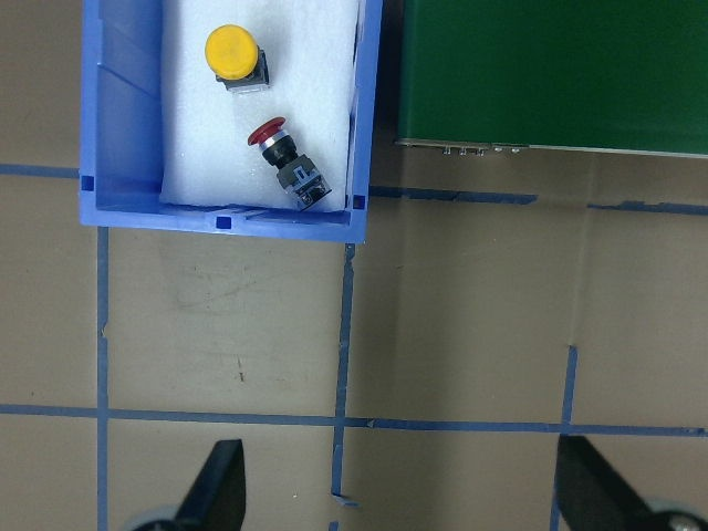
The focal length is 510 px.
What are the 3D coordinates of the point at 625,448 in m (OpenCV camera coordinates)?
(0.291, 0.196, 0.554)

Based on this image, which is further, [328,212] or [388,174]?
[388,174]

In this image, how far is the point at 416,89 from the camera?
42.4 centimetres

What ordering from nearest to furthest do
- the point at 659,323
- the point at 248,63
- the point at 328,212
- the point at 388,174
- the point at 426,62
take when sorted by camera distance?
the point at 248,63 < the point at 426,62 < the point at 328,212 < the point at 388,174 < the point at 659,323

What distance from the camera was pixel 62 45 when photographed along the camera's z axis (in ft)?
1.554

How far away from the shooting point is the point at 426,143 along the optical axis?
43.0 centimetres

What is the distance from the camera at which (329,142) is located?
1.530 ft

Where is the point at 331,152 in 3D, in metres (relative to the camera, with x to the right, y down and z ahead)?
(-0.023, -0.105, 0.468)

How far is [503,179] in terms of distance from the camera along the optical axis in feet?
1.672

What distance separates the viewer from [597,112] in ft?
1.422

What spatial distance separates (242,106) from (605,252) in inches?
15.15

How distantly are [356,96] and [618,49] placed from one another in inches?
9.24

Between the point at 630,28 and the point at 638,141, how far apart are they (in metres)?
0.094

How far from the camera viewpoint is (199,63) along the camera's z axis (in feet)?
1.484

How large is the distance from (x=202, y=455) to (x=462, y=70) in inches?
17.57

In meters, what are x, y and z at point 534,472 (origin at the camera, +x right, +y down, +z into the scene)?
(0.191, 0.221, 0.551)

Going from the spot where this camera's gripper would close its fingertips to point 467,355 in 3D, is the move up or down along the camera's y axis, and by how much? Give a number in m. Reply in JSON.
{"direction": "down", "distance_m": 0.034}

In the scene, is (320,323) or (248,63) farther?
(320,323)

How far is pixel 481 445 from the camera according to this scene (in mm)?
544

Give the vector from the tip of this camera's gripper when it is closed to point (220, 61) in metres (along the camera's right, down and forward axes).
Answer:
(-0.113, -0.210, 0.219)

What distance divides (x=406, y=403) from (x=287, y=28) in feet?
1.243

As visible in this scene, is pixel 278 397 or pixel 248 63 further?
pixel 278 397

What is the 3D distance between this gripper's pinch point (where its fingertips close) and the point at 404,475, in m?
0.418

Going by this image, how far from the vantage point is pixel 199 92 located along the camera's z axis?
455mm

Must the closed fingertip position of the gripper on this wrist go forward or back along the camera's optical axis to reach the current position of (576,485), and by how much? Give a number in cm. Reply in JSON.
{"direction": "back", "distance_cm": 2.8}

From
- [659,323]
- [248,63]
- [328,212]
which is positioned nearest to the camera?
[248,63]

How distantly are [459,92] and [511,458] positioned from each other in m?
0.379
